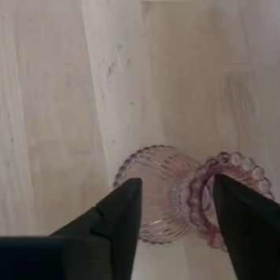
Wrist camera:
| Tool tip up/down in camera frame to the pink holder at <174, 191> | Down. |
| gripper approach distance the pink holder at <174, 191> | 1.8 inches. |
